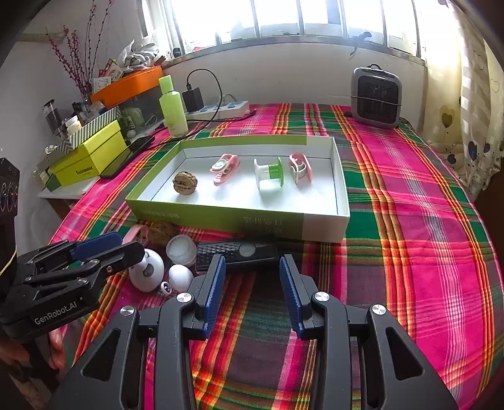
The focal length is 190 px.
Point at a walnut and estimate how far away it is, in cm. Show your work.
Position in the image: (185, 183)
Edges: (174, 176), (195, 190)
Span in pixels = sqrt((195 - 174)^2 + (190 - 176)^2) = 25 px
Physical span ≈ 3.2 cm
Distance = focal length * physical span / span in pixels = 190 * 3.2 / 25 = 24.3 cm
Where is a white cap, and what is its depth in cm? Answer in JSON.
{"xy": [181, 249], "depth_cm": 16.3}
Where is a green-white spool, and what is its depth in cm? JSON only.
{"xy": [273, 174], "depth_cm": 21.4}
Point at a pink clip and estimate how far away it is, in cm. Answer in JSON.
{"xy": [224, 167], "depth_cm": 24.3}
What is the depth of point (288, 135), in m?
0.248
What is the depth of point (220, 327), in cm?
12.7
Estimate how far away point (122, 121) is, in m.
0.524
